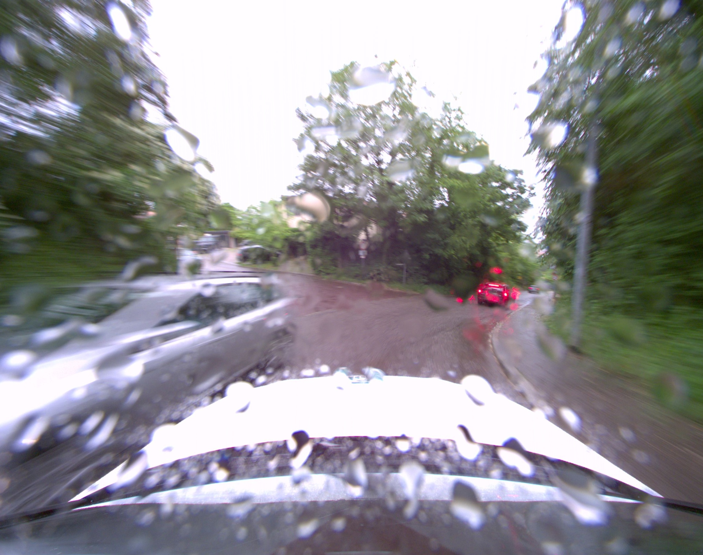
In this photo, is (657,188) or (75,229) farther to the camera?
(75,229)

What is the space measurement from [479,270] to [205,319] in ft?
103

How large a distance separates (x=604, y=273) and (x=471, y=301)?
12.8 metres

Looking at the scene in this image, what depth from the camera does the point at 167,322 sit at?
240 centimetres

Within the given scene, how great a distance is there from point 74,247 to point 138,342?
26.6 feet

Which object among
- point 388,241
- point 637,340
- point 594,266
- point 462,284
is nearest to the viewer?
point 637,340

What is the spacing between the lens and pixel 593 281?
678cm

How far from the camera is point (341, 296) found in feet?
42.6

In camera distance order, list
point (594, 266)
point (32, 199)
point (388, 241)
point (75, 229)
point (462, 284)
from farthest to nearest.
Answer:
point (462, 284), point (388, 241), point (75, 229), point (32, 199), point (594, 266)

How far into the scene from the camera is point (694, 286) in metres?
4.09

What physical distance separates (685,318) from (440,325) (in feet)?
16.2

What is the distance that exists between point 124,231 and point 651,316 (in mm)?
14913

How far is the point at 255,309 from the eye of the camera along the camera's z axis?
3.44 meters

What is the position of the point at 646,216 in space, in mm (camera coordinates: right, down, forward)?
(5138, -1048, 4665)

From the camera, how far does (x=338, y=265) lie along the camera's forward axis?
1965 centimetres

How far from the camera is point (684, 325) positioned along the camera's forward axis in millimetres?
3956

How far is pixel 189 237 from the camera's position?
28.6 ft

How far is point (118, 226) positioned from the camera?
32.4ft

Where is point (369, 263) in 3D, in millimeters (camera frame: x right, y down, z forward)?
(979, -908, 19428)

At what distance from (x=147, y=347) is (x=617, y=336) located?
23.1 feet

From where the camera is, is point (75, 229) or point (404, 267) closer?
point (75, 229)

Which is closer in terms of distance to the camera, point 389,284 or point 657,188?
point 657,188

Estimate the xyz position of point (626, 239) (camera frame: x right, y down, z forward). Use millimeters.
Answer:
(4788, -640, 4661)
